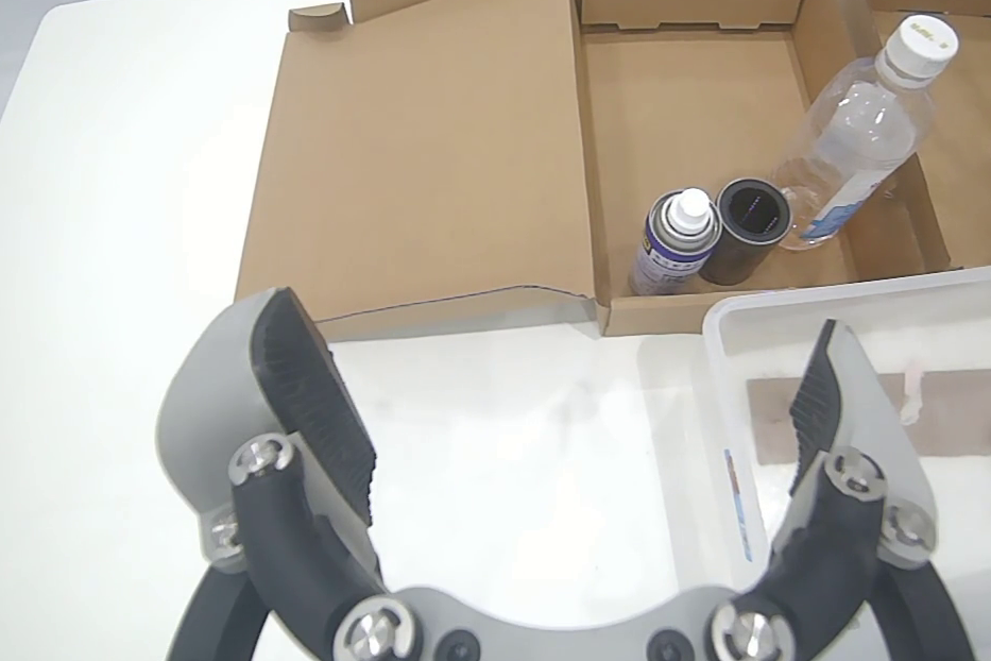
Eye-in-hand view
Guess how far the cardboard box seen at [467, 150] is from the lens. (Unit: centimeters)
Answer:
Approx. 37.6 centimeters.
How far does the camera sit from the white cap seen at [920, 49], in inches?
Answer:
Approx. 9.2 inches.
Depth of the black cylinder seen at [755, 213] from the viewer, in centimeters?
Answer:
Approx. 34.0 centimeters.
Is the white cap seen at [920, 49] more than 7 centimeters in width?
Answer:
No.
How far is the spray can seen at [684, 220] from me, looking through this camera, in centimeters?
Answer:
Approx. 28.9 centimeters.
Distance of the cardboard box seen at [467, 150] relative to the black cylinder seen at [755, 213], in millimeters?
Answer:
Approx. 210 millimeters.
